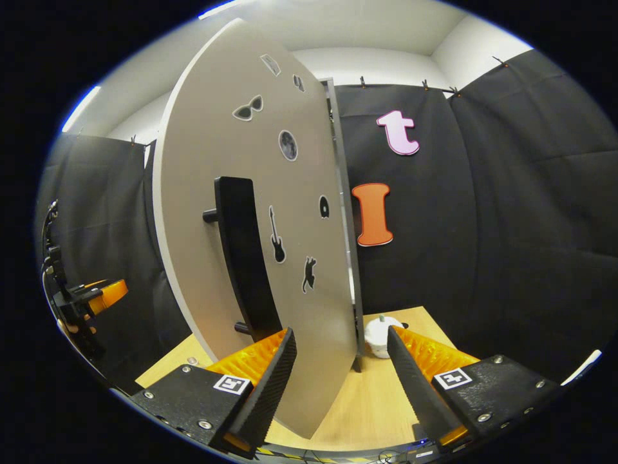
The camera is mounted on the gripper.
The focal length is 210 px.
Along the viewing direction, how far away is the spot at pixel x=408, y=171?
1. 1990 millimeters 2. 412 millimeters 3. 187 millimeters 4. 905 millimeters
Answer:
4
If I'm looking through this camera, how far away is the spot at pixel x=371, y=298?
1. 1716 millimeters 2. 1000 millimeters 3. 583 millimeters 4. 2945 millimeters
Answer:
2
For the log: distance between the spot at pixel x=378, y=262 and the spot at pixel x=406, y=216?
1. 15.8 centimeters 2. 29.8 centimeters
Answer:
2
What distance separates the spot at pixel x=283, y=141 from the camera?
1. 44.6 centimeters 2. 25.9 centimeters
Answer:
2
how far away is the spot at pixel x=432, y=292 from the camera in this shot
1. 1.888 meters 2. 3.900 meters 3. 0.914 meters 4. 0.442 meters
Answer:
3
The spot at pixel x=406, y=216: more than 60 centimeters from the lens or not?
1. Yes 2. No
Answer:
1
